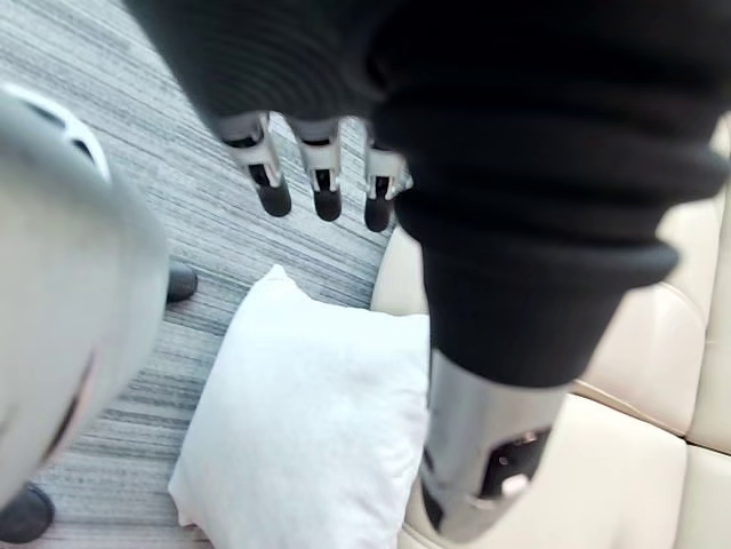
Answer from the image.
The straight-line distance between the surface at (239, 178) and the surface at (96, 471) is 438 mm.
The distance of the surface at (5, 203) from the surface at (422, 371) is about 259 mm.
The actual distance between the surface at (504, 408) and the surface at (82, 480) is close to 587 mm.
The distance from the camera to the surface at (29, 411) exceeds that to the surface at (5, 203) by 28 mm.
